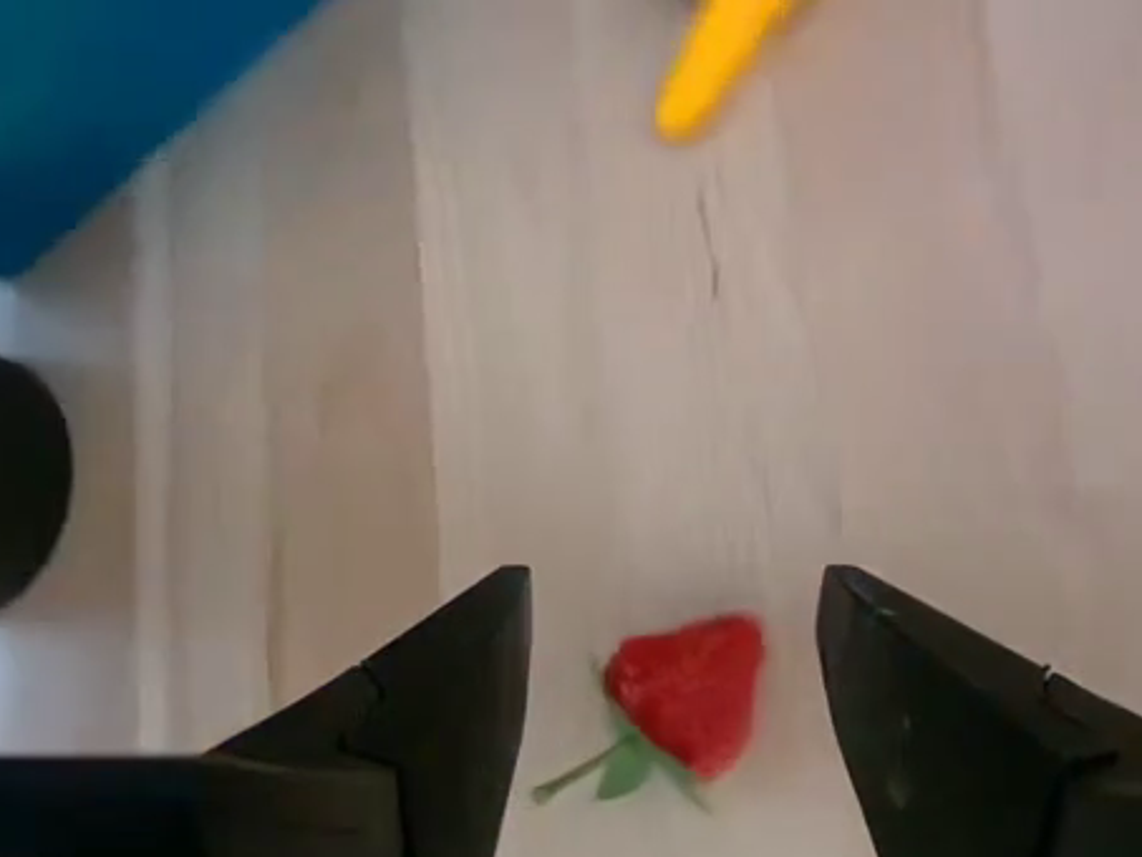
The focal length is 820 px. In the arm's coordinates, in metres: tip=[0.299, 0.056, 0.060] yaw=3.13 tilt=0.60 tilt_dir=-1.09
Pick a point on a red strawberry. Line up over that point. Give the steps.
Red strawberry: pixel (689, 694)
Spot straight below the gripper: (756, 604)
Gap right in the picture: about -0.013 m
Gap up in the picture: about -0.018 m
Picture right, in the arm's axes = (cos(yaw), sin(yaw)) = (cos(3.13), sin(3.13)) = (-1.000, 0.012)
Picture up, in the arm's axes = (-sin(yaw), cos(yaw)) = (-0.012, -1.000)
Move = gap right * picture right + gap up * picture up = -0.013 * (-1.000, 0.012) + (-0.018) * (-0.012, -1.000) = (0.013, 0.018) m
Goal = tip + move = (0.299, 0.056) + (0.013, 0.018) = (0.312, 0.074) m
Distance to move = sqrt(0.013^2 + 0.018^2) = 0.022 m
Already lined up (within 0.02 m)? 0.022 >= 0.02, so no
